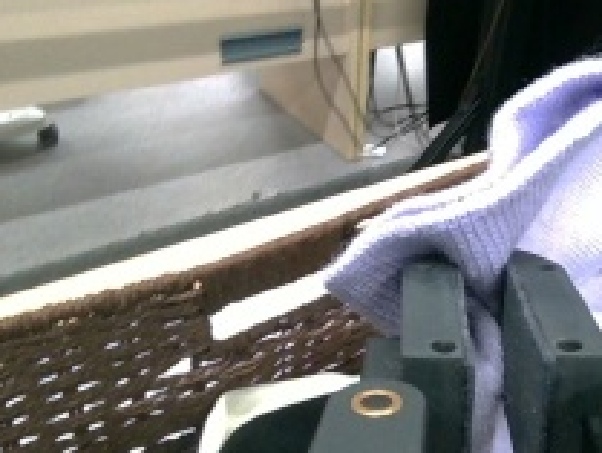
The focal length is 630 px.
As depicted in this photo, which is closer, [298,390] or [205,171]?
[298,390]

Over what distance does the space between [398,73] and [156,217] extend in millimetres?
819

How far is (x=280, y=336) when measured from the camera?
0.348m

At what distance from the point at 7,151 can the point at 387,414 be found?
6.737 feet

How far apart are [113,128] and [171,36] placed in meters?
0.644

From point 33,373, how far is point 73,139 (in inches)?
71.96

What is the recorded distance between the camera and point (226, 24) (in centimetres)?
153.1

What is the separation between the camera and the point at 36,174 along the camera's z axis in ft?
6.038

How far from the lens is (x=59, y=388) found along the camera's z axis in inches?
11.57

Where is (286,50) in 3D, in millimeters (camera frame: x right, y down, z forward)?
(-28, -438, 1630)

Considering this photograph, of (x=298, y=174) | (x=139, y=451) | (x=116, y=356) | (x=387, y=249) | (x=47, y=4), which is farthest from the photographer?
(x=298, y=174)

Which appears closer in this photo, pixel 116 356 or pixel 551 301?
pixel 551 301

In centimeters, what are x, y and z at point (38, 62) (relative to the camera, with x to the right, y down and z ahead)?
(-52.3, -33.1, 141.3)

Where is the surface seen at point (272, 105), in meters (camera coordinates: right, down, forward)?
(-0.086, -0.406, 2.200)

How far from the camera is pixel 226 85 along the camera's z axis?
2.326 meters

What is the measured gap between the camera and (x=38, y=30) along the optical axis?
1382 millimetres

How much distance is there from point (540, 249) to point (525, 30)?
1545 millimetres

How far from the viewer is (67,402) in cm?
29.9

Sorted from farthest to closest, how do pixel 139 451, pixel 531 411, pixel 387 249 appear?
pixel 139 451 → pixel 387 249 → pixel 531 411

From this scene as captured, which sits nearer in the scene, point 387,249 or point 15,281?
point 387,249

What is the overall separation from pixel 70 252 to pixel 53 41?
46.2 cm

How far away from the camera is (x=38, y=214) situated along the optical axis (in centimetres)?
168.0

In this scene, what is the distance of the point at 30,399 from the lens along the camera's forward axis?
29.0 cm
